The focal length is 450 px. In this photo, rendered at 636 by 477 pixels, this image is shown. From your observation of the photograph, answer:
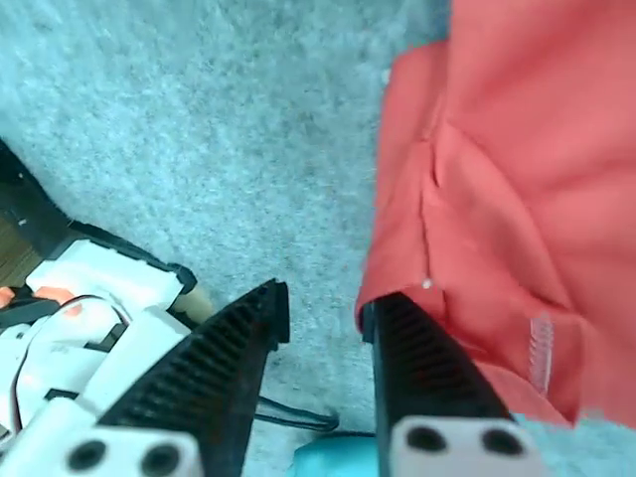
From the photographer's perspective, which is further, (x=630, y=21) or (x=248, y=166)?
(x=248, y=166)

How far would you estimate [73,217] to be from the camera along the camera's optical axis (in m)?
0.206

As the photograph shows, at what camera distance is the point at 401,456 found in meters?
0.072

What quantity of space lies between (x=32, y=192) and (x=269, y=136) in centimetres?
11.9

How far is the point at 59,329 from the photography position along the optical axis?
207 millimetres

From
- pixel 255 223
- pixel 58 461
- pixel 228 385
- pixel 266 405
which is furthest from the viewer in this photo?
pixel 266 405

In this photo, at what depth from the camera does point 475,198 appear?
12.8 centimetres

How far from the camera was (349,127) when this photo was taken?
0.136 m

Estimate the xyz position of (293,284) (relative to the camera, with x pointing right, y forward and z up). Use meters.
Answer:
(-0.008, 0.192, -0.022)

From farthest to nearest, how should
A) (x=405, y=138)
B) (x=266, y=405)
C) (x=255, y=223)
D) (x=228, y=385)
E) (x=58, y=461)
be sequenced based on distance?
(x=266, y=405)
(x=255, y=223)
(x=405, y=138)
(x=228, y=385)
(x=58, y=461)

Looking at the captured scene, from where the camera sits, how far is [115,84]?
0.493 feet

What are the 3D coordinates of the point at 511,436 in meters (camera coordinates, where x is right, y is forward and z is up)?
(0.033, 0.075, -0.034)

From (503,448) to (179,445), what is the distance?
53 millimetres

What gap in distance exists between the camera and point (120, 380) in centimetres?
18.8

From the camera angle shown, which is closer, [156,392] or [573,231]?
[156,392]

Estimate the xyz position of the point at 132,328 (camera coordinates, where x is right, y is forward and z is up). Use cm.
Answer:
(-7.8, 19.7, -4.1)

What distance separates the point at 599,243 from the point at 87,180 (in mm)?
185

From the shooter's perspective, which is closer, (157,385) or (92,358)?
(157,385)

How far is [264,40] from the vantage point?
125 millimetres

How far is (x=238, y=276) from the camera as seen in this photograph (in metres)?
0.199

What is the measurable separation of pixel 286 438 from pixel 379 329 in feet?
0.710

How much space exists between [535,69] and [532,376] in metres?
0.097
